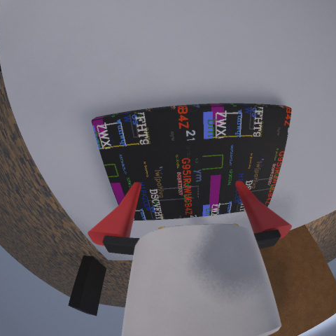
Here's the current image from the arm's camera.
forward reach from the gripper tips to the book at pixel (193,156) ... 4.8 cm
hand lateral shift for the book at pixel (193,156) ... 0.8 cm to the right
